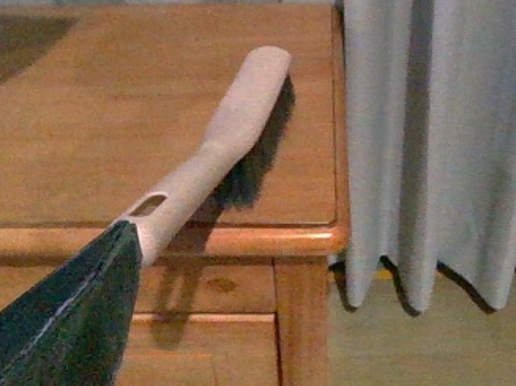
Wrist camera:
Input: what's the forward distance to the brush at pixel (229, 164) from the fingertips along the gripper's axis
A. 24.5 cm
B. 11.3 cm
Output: A. 24.5 cm
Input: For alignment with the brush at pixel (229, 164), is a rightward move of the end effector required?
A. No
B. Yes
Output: A. No
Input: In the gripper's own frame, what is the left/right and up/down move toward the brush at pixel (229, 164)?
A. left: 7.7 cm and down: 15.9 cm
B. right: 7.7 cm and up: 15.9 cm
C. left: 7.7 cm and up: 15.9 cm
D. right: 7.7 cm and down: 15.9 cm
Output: A. left: 7.7 cm and down: 15.9 cm
